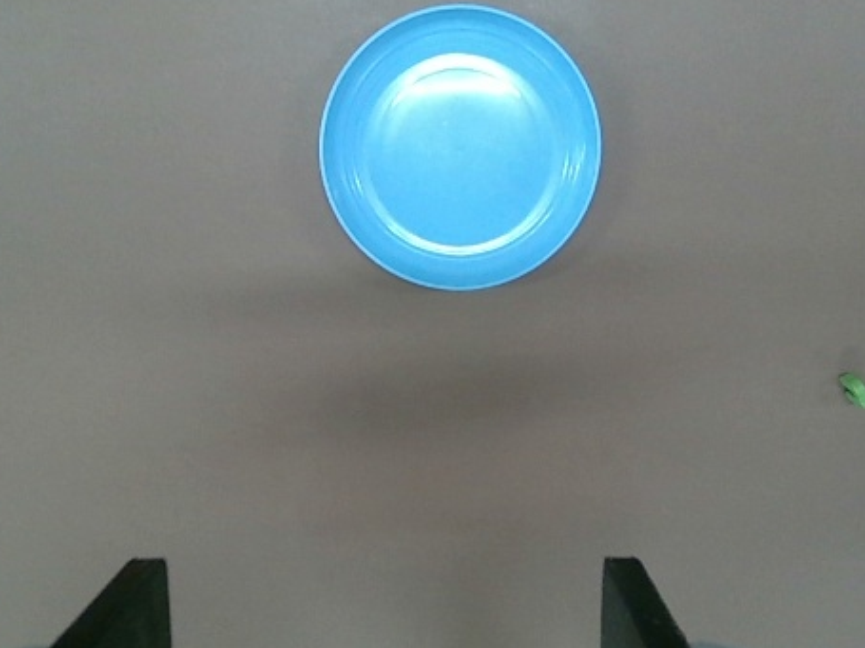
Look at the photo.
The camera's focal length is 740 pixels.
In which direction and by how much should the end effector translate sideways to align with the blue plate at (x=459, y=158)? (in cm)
right: 2.8 centimeters
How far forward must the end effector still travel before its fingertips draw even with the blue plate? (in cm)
38.4 centimeters
